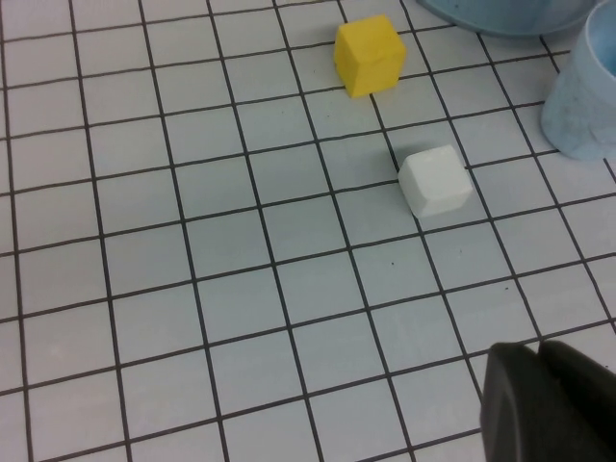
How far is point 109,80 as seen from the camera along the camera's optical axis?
17.52 inches

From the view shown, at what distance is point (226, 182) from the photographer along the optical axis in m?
0.414

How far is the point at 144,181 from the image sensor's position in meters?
0.408

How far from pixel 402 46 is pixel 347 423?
0.275 meters

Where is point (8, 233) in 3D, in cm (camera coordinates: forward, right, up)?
(37.9, -19.4, 0.2)

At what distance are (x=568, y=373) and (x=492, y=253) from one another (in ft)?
1.060

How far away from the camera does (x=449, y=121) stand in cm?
46.4

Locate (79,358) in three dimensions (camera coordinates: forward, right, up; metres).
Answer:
(0.347, -0.136, -0.072)

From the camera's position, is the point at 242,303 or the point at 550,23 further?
the point at 550,23

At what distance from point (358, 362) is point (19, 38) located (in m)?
0.356

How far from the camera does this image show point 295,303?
37.7 centimetres

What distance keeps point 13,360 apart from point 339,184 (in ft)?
0.775

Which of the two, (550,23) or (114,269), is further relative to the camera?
(550,23)

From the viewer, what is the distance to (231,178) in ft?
1.365

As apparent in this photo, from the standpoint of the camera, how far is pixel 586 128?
0.426 m

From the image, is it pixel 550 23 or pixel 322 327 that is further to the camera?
pixel 550 23

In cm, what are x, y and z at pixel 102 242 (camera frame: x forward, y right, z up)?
(38.2, -13.5, -0.4)

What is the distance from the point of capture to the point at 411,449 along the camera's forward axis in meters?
0.349

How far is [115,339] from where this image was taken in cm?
35.4

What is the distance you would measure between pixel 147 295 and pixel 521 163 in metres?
0.291

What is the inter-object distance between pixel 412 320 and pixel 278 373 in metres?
0.095
